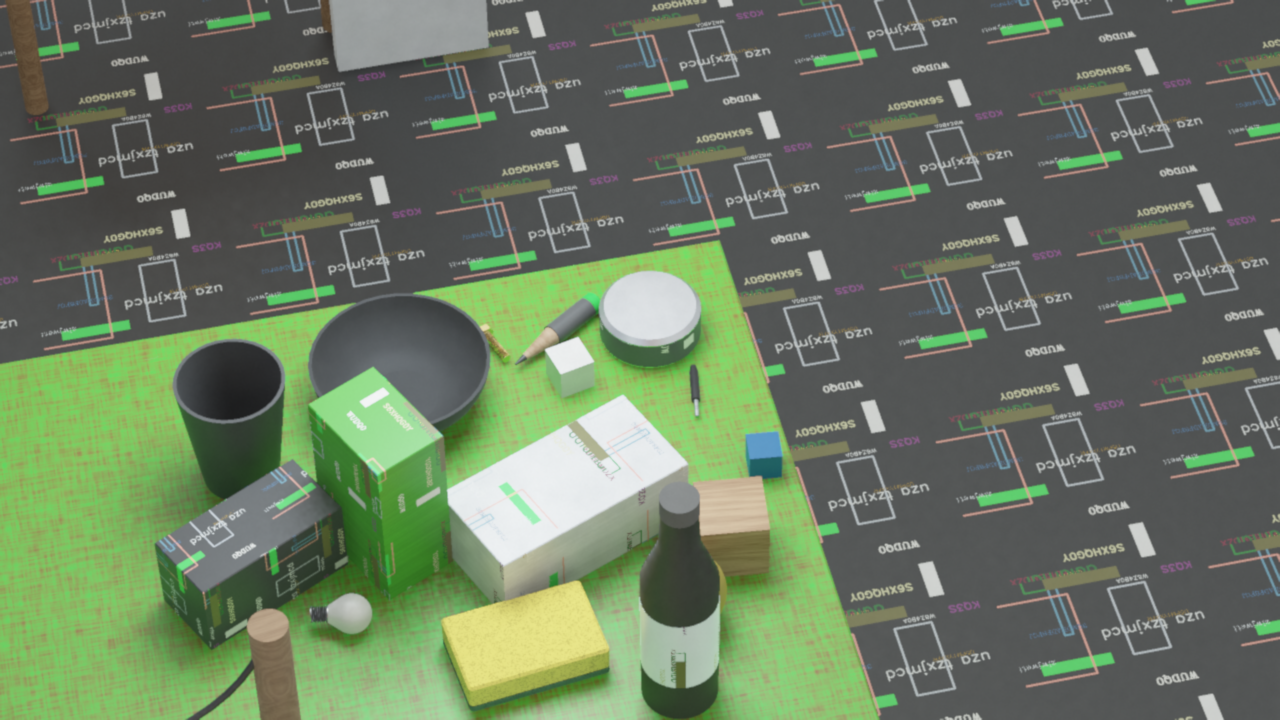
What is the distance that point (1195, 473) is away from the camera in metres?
4.081

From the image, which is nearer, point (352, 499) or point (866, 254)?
point (352, 499)

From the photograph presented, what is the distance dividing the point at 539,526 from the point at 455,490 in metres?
0.076

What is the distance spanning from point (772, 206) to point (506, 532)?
5.070 ft

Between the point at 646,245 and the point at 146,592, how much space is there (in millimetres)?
1489

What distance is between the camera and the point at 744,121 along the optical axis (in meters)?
4.454

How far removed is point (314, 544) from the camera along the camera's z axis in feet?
9.473

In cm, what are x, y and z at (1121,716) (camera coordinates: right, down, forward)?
(50.4, 37.3, 386.2)

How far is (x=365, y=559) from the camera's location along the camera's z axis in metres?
2.910

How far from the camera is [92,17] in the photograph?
458.6cm

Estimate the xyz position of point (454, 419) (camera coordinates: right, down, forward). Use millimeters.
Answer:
(-150, 48, 2984)

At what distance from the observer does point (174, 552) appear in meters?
2.853

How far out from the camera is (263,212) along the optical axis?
4360mm

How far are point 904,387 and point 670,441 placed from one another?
46.56 inches

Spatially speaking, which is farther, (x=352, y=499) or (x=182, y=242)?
(x=182, y=242)

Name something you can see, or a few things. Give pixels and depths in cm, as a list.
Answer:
- box (383, 481): 280.6 cm
- bowl (406, 353): 307.5 cm

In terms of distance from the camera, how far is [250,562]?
2846 millimetres
